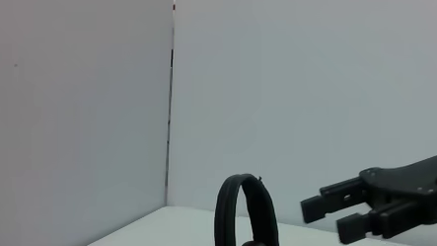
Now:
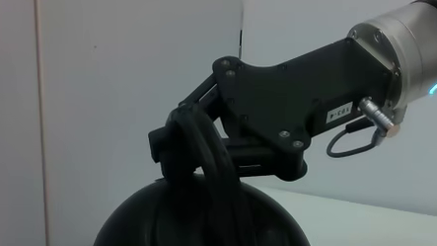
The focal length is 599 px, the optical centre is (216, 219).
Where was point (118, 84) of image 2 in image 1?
[42, 104]
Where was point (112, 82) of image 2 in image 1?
[35, 102]
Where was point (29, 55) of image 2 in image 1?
out of view
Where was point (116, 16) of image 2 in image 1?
[39, 34]
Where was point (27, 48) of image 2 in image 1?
out of view
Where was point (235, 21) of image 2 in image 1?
[166, 41]
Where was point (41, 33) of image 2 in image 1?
out of view
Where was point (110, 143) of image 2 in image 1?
[33, 165]
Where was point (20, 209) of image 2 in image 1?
out of view
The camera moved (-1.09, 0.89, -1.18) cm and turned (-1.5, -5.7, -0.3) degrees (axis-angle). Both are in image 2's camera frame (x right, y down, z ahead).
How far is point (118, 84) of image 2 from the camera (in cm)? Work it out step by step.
In image 1: (42, 104)
Lens distortion: small
Corrected for the turn = (42, 104) rotated by (1.5, 5.7, 0.3) degrees = (105, 90)
Shift in x = 105 - 118 = -13 px
Pixels from centre = 105 - 216 = -111 px
Depth = (focal length * move right - pixels from centre * move ahead) / shift = (599 * (-1.09) - (-111) * (-1.18)) / (-13) = (-652.91 - 130.98) / (-13) = -783.89 / (-13) = 60.3 cm
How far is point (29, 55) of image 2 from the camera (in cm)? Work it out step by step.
In image 1: out of view, so can't triangulate
Estimated depth ≈ 50.0 cm
